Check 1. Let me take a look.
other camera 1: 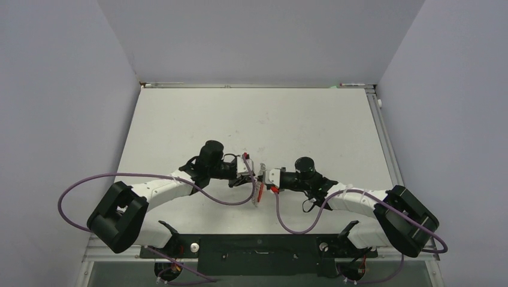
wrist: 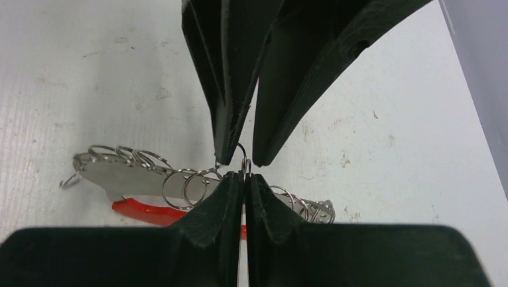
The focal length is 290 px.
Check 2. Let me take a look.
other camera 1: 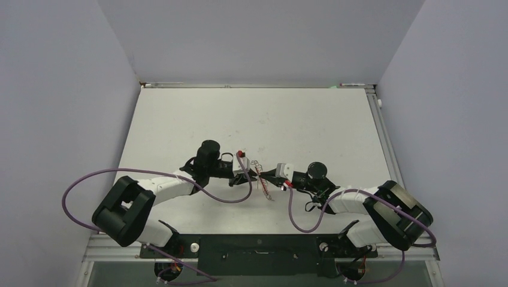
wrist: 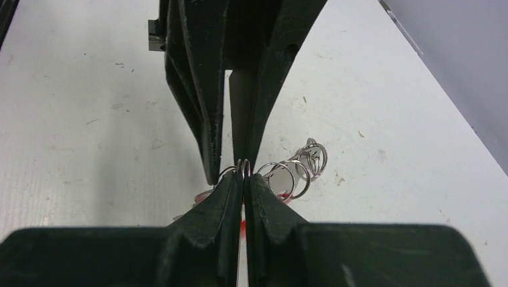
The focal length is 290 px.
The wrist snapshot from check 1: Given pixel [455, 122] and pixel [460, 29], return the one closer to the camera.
Pixel [455, 122].
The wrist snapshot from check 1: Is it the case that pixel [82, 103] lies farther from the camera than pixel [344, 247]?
Yes.
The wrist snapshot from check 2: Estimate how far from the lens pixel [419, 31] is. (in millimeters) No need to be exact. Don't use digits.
Six hundred eighty-nine millimetres.
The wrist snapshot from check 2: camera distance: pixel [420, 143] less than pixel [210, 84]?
No.
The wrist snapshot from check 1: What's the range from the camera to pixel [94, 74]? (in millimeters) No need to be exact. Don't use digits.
Two hundred twenty-six millimetres.
